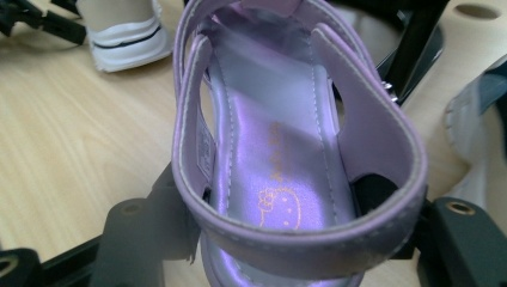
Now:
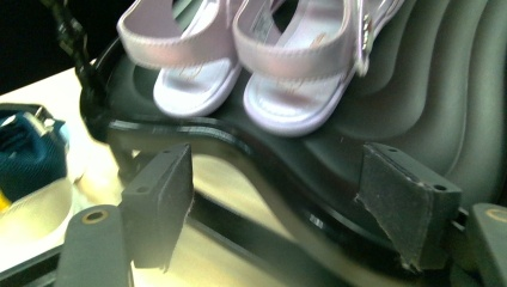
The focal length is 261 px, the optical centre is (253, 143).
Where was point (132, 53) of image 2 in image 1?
out of view
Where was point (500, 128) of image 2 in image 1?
out of view
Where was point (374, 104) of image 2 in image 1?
out of view
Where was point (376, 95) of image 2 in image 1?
out of view
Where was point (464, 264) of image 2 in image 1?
on the gripper
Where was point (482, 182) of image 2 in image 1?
out of view
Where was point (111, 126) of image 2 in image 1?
out of view
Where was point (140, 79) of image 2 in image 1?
out of view
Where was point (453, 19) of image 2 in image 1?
out of view
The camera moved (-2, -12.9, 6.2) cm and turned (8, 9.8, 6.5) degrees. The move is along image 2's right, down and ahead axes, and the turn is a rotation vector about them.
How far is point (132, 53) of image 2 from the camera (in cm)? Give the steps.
Match in image 1: out of view, so can't triangulate
Depth ~ 13.0 cm
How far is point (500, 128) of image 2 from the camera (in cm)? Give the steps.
Match in image 1: out of view, so can't triangulate
Depth ~ 12.4 cm
